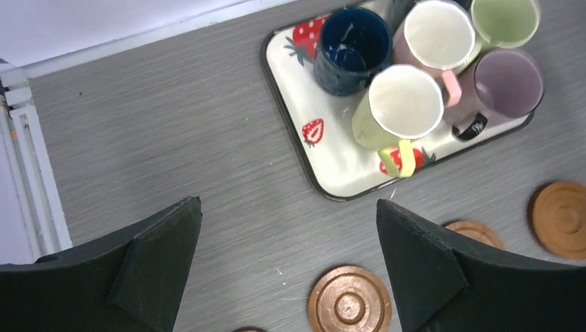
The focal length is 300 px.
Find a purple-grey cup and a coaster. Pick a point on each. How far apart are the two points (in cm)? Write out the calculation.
Purple-grey cup: pixel (501, 79), depth ≈ 39.3 cm
Coaster: pixel (558, 216), depth ≈ 42.3 cm
Gap across the image ≈ 21.3 cm
Depth gap = 42.3 - 39.3 = 3.0 cm
Straight-line distance = √(gap across the image² + depth gap²) = √(21.3² + 3.0²) = 21.5 cm
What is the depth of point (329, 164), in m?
0.417
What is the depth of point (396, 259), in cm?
12.1
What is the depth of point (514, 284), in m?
0.057
